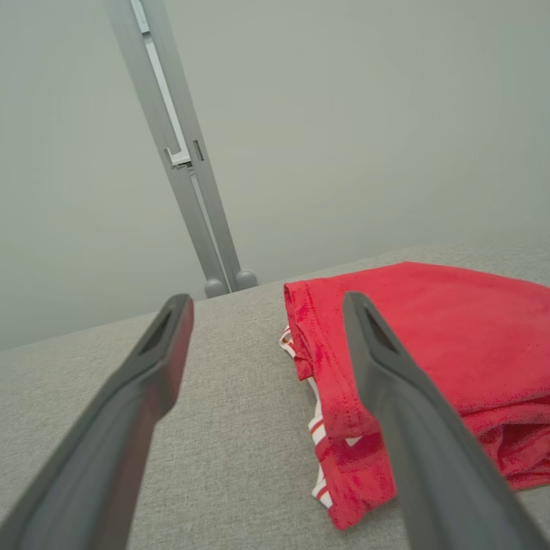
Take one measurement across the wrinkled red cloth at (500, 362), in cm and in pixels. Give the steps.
Real span ≈ 14.6 cm
Edges: (483, 273), (524, 488)
Span in the image = √((524 - 483)² + (488 - 273)²) = 219 px
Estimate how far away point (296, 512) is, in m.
0.217
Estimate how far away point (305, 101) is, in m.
0.615
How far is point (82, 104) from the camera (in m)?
0.590
